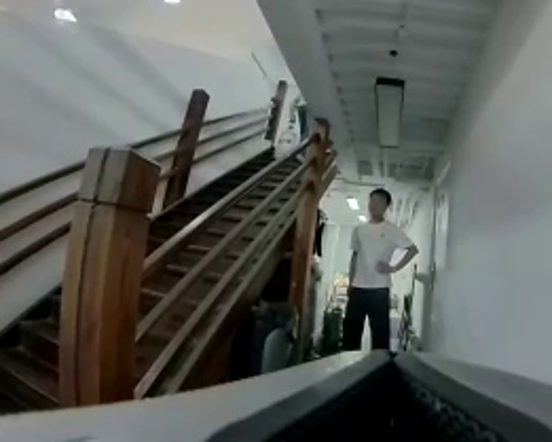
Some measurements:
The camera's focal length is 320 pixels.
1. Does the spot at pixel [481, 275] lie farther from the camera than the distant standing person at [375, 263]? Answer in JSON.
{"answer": false}
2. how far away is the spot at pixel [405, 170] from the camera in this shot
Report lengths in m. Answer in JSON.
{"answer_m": 3.70}
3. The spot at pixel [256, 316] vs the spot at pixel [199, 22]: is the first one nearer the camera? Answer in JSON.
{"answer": true}
